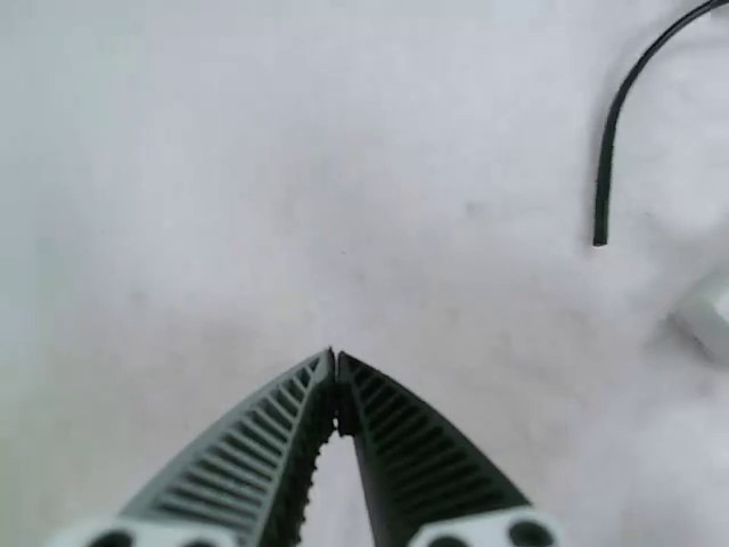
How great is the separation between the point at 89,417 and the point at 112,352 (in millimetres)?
24

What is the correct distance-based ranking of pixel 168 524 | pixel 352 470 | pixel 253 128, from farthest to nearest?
pixel 253 128, pixel 352 470, pixel 168 524

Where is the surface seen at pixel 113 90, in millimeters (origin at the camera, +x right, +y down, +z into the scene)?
(-101, -73, 208)

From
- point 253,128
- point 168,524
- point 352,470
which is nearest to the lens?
point 168,524

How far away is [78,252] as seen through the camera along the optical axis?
0.653 feet

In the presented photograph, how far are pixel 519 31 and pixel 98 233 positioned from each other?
0.177m

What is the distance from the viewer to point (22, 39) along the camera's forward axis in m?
0.216

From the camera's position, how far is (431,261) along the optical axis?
0.183m

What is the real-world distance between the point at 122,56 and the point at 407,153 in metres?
0.123

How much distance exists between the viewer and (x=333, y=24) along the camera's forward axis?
20.2 cm

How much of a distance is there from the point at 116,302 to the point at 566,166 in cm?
17.2

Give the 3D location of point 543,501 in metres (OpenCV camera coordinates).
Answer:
(0.058, 0.074, 0.167)

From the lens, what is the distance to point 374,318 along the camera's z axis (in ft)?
0.598

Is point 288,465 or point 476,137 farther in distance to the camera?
point 476,137

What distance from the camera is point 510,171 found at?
18.5 cm

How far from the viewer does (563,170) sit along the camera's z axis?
0.183 m

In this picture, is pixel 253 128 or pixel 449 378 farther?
pixel 253 128

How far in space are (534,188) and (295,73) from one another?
101 millimetres

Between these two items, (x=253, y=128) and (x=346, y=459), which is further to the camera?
(x=253, y=128)

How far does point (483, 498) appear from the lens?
85 mm

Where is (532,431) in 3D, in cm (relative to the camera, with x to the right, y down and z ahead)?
(5.5, 5.2, 17.0)

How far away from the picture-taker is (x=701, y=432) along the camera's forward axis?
0.541 feet

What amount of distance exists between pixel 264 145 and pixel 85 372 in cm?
10.8
